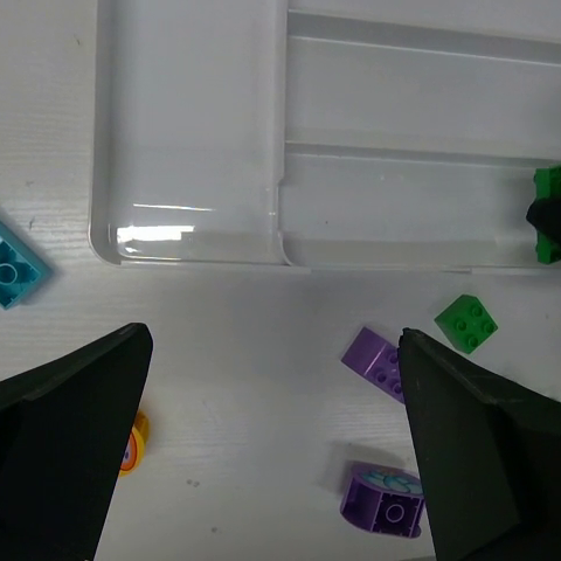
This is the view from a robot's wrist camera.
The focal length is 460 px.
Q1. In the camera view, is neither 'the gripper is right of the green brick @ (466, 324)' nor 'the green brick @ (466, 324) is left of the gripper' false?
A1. no

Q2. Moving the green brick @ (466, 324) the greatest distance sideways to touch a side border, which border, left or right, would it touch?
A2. left

